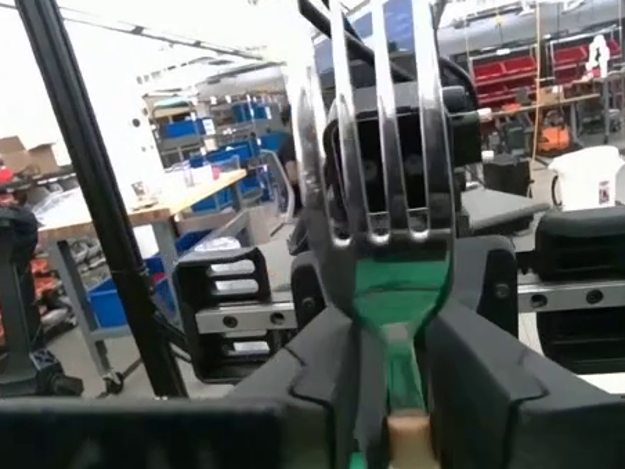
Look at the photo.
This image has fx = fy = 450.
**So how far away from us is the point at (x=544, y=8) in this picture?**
5039 millimetres.

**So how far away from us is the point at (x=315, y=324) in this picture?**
86 millimetres.

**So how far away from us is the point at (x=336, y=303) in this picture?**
89 millimetres.

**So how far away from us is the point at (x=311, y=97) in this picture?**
77 millimetres.

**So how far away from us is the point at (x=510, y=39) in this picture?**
5110 millimetres.

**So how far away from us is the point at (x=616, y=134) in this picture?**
5127 millimetres.

